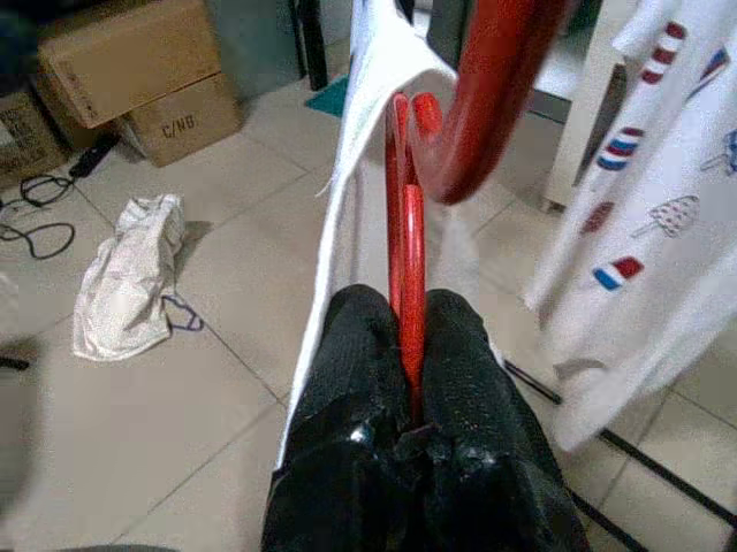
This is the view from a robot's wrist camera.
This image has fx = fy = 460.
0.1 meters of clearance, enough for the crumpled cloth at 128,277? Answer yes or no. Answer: no
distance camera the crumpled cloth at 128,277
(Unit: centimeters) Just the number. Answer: 104.2
